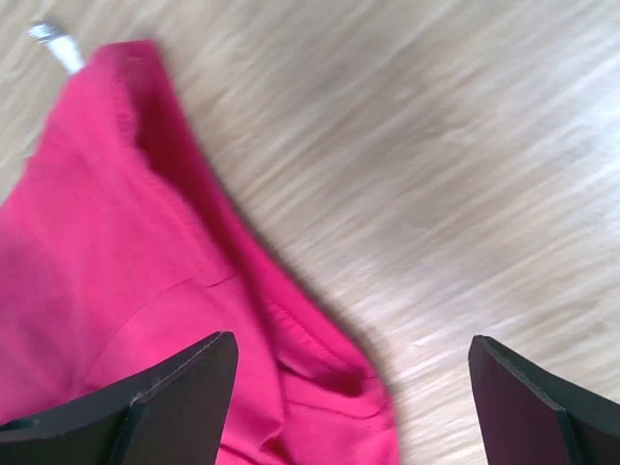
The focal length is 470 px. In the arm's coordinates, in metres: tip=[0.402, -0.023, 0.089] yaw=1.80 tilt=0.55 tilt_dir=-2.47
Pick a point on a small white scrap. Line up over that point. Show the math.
Small white scrap: pixel (47, 33)
Going straight down, the gripper lands at: (393, 269)
Offset right in the image ~ -0.156 m
Offset up in the image ~ 0.098 m
Image right, in the arm's axes = (cos(yaw), sin(yaw)) = (cos(1.80), sin(1.80)) = (-0.227, 0.974)
Image up, in the arm's axes = (-sin(yaw), cos(yaw)) = (-0.974, -0.227)
Move = offset right * image right + offset up * image up = -0.156 * (-0.227, 0.974) + 0.098 * (-0.974, -0.227) = (-0.060, -0.174) m
Goal = tip + move = (0.402, -0.023) + (-0.060, -0.174) = (0.342, -0.197) m
Length of the move = sqrt((-0.060)**2 + (-0.174)**2) = 0.184 m
Already lined up (within 0.02 m)? 0.184 >= 0.02, so no
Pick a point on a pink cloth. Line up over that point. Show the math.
Pink cloth: pixel (117, 255)
Going straight down, the gripper lands at: (393, 269)
Offset right in the image ~ -0.139 m
Offset up in the image ~ -0.002 m
Image right, in the arm's axes = (cos(yaw), sin(yaw)) = (cos(1.80), sin(1.80)) = (-0.227, 0.974)
Image up, in the arm's axes = (-sin(yaw), cos(yaw)) = (-0.974, -0.227)
Move = offset right * image right + offset up * image up = -0.139 * (-0.227, 0.974) + (-0.002) * (-0.974, -0.227) = (0.034, -0.135) m
Goal = tip + move = (0.402, -0.023) + (0.034, -0.135) = (0.436, -0.158) m
Length of the move = sqrt(0.034**2 + (-0.135)**2) = 0.139 m
Already lined up (within 0.02 m)? 0.139 >= 0.02, so no
